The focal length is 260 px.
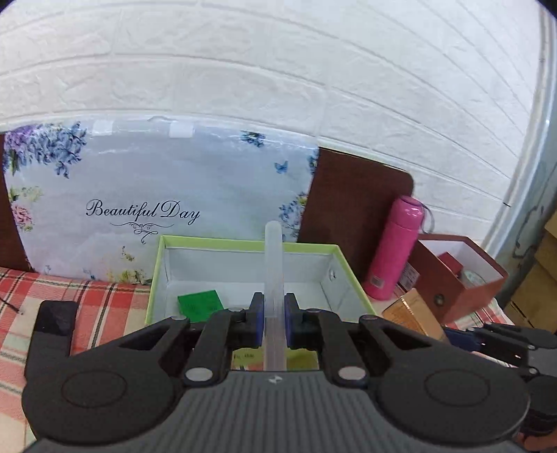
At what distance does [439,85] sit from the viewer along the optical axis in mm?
340

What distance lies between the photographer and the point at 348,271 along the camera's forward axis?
377 mm

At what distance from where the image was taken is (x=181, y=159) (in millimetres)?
304

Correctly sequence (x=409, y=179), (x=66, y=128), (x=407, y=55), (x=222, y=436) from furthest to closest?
(x=409, y=179) > (x=407, y=55) > (x=66, y=128) > (x=222, y=436)

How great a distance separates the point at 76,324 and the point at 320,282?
0.416 metres

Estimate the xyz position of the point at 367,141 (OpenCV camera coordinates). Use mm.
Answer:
(148, -150, 378)

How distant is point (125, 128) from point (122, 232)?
0.502 ft

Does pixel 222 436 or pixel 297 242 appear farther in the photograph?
pixel 297 242

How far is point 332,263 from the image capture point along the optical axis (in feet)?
1.400

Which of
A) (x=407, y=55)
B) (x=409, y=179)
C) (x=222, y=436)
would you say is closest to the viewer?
(x=222, y=436)

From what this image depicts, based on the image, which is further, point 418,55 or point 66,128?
point 418,55

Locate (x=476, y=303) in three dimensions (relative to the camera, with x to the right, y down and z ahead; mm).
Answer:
(448, 150, 432)

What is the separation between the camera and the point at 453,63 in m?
0.317

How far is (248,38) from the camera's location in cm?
25.7

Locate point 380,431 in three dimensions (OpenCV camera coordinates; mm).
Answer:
(22, 41, 39)

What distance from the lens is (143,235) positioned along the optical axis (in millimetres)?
346

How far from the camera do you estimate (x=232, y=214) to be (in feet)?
1.195

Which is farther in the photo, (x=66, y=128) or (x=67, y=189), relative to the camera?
(x=67, y=189)

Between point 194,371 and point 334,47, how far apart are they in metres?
0.387

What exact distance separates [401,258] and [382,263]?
3.7 centimetres

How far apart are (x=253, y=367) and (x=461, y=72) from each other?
62.8 centimetres

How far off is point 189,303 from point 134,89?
304 millimetres

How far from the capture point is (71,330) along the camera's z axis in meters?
0.258
